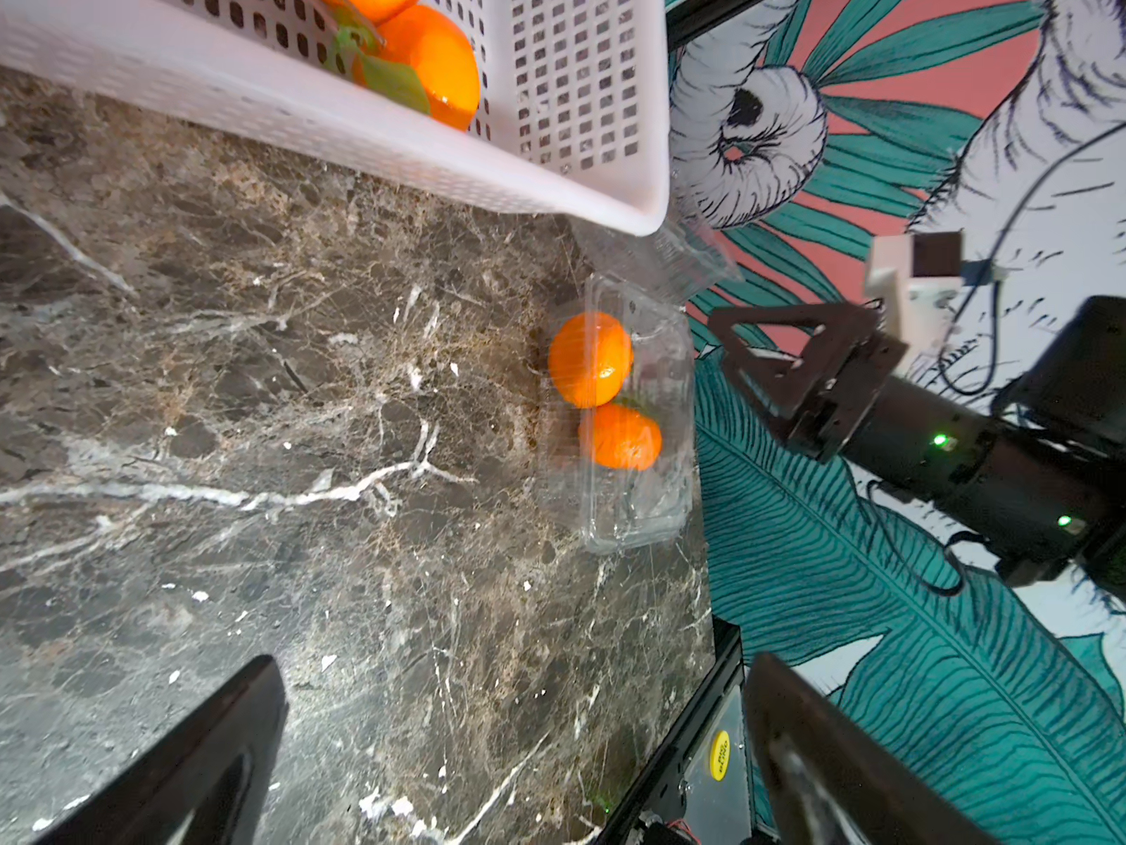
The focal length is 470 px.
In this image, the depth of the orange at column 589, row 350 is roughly 331 millimetres.
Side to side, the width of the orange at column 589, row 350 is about 57 millimetres.
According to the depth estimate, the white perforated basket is 304 millimetres from the camera.
